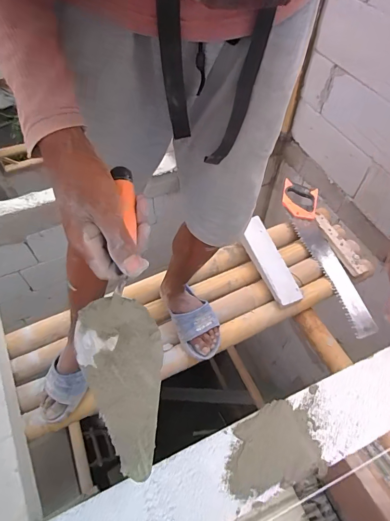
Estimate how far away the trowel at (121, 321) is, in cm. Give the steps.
Edges: (123, 167), (123, 476)
Physical size ≈ 30.9 cm
Apparent size = 476 - 167 = 309 px
Focal length ≈ 340 px
Depth = focal length × physical size / apparent size = 340 × 30.9 / 309 = 34.0 cm
